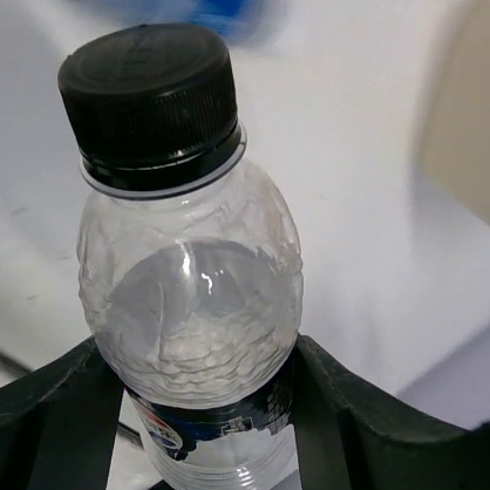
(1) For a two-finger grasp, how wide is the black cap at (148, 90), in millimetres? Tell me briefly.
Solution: The black cap at (148, 90): about 29 millimetres.
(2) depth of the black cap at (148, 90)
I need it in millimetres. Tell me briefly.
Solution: 72 millimetres or so.
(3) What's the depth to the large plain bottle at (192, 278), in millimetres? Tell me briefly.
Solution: 96 millimetres, roughly.
